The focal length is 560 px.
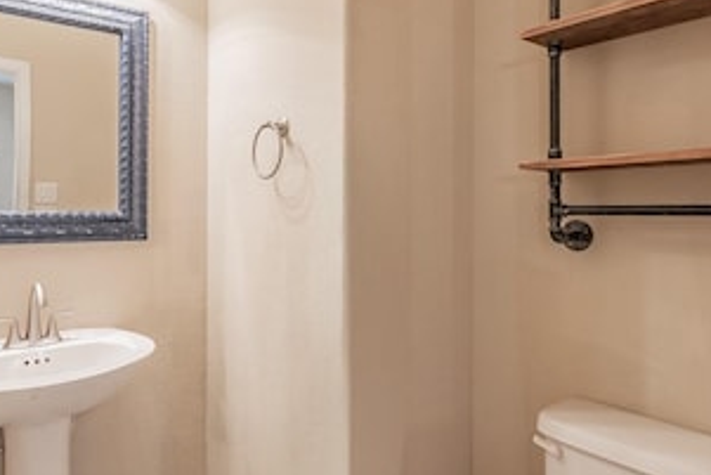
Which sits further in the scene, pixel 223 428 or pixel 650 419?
pixel 223 428

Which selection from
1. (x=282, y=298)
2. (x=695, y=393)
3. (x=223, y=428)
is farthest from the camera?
(x=223, y=428)

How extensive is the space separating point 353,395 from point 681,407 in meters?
0.74

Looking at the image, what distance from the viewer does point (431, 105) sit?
5.14ft

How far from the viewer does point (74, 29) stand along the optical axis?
5.34 feet

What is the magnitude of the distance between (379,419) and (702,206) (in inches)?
34.3

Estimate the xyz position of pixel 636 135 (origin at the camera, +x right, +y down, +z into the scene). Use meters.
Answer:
(0.66, -0.25, 1.41)

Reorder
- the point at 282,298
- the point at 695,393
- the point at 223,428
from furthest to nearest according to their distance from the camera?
1. the point at 223,428
2. the point at 282,298
3. the point at 695,393

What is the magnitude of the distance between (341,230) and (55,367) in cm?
89

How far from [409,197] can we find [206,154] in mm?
817

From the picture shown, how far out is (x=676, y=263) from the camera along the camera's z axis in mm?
1361

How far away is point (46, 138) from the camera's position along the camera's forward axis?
1.60m

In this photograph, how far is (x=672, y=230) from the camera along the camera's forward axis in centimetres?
136

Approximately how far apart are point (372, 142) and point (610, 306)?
0.71 metres

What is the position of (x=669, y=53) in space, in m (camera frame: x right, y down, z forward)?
(0.71, -0.43, 1.36)

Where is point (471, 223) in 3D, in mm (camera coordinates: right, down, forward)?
(329, -48, 1718)

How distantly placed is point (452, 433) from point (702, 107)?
41.5 inches

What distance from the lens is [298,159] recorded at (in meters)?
1.52

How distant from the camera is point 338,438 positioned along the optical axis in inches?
56.2

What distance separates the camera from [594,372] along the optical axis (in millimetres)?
1502

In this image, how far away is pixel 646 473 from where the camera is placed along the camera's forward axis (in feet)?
4.01

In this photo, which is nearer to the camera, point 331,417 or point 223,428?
point 331,417

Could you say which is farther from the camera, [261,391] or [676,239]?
[261,391]
